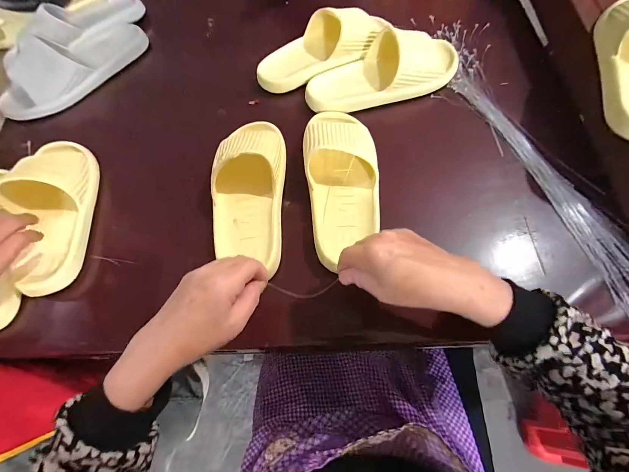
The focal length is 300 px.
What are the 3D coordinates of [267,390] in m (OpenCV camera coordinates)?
(-0.090, 0.294, 0.577)

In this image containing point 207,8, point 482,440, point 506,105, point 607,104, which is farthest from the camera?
point 207,8

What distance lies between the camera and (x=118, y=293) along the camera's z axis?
0.430 m

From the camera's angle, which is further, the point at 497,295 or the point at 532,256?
the point at 532,256

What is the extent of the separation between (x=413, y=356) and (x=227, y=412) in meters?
0.744

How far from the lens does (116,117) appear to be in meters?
0.526

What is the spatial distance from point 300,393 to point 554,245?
469 millimetres

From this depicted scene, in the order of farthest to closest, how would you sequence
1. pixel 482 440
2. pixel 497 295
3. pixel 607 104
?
pixel 482 440 → pixel 607 104 → pixel 497 295

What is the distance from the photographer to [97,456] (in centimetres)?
23.8

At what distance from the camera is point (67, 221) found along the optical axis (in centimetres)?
43.3

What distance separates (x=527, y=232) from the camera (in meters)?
0.410

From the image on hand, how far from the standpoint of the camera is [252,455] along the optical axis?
0.506 meters

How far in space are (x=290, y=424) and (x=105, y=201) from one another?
0.465 metres

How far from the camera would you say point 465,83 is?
518 millimetres

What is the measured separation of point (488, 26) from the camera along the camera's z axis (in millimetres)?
576

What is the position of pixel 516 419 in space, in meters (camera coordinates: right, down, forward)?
(0.661, 0.600, 0.991)

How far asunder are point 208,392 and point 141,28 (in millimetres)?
1059

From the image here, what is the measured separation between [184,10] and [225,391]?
108.9 cm

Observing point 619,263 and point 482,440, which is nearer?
point 619,263

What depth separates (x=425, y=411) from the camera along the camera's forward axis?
1.697 feet

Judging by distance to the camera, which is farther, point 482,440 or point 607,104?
point 482,440

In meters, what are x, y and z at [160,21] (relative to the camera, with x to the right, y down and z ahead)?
(-0.327, -0.456, 0.645)

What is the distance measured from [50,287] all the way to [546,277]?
641 millimetres
